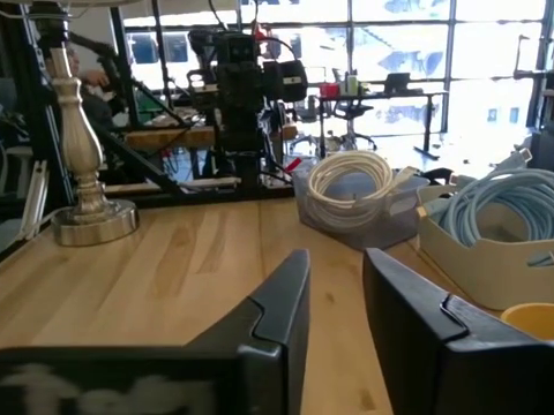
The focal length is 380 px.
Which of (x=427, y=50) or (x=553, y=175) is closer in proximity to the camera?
(x=553, y=175)

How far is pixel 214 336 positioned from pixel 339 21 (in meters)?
4.569

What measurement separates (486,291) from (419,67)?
14.545 feet

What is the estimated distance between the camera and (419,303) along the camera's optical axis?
7.3 centimetres

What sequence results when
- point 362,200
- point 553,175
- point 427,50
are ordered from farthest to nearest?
point 427,50
point 362,200
point 553,175

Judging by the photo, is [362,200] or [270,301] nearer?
[270,301]

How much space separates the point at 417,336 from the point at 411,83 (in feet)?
15.325

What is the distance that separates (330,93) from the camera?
3849mm

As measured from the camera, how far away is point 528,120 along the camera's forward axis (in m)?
3.997

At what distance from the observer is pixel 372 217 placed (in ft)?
1.736

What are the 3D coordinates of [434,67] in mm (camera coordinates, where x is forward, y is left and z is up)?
(4172, -1820, 1620)

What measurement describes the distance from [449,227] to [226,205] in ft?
1.406

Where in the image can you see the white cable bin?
(352,189)

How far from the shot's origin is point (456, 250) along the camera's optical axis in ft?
1.332

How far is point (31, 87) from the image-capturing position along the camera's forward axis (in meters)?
0.667

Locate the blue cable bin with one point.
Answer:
[518,231]

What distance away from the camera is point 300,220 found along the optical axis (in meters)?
0.631

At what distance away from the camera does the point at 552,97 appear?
318.1cm

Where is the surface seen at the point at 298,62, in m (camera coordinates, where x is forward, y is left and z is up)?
(0.582, -0.034, 0.226)
